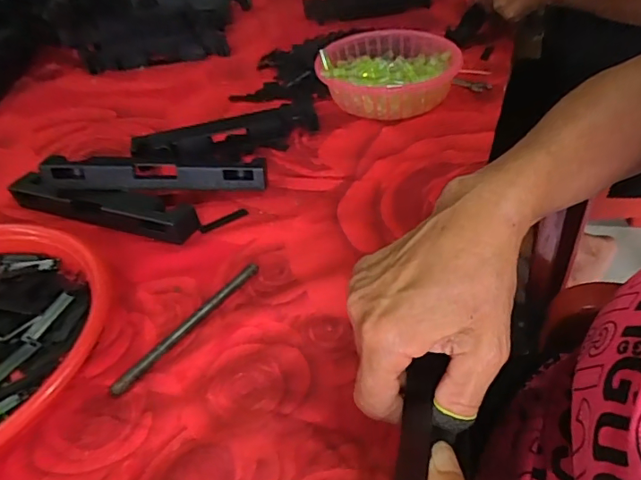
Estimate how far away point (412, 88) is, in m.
0.589
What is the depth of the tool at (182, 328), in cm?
37.8
